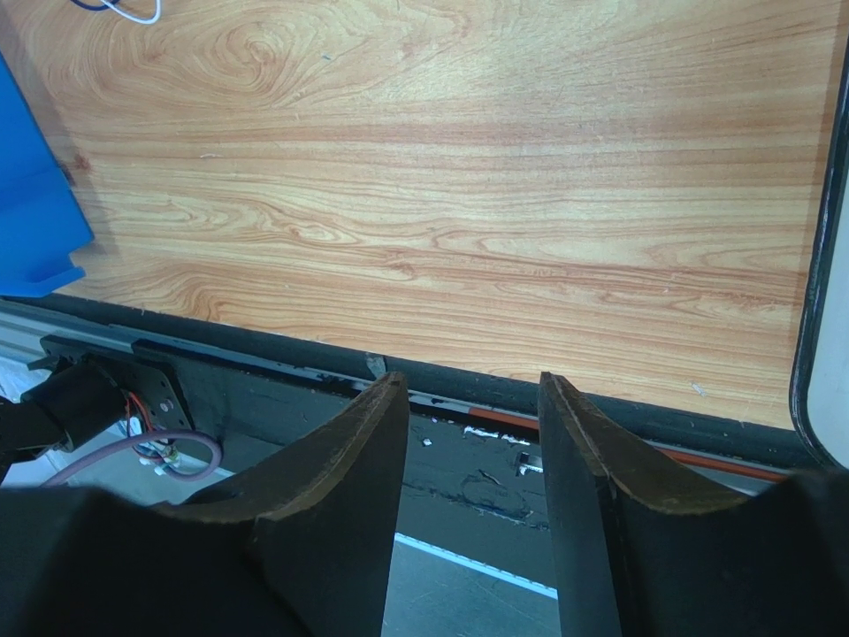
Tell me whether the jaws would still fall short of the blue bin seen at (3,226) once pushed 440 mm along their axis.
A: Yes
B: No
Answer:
B: No
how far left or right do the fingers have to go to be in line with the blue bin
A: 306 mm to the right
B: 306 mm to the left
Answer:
B: 306 mm to the left
